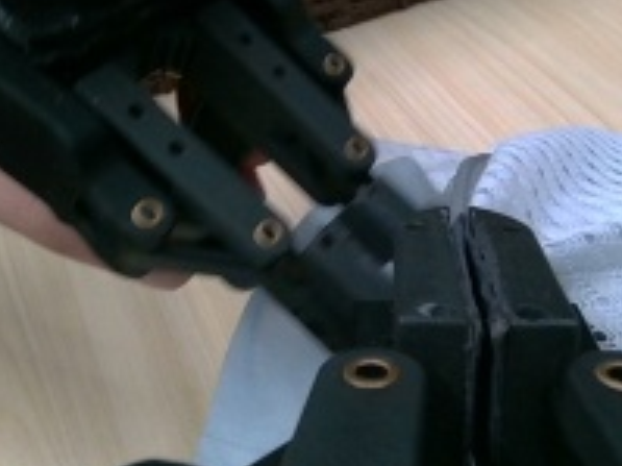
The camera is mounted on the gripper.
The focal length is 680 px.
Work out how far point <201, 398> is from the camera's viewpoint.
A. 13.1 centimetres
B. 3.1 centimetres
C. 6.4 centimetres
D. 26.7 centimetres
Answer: D. 26.7 centimetres
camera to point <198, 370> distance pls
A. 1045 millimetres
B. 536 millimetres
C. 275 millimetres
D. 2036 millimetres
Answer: C. 275 millimetres
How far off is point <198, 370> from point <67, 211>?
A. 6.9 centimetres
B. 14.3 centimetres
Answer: B. 14.3 centimetres
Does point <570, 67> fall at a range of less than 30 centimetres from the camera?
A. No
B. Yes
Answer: A. No
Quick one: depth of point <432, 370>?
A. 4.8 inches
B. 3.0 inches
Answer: B. 3.0 inches
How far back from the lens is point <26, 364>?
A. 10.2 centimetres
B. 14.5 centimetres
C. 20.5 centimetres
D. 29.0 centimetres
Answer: D. 29.0 centimetres
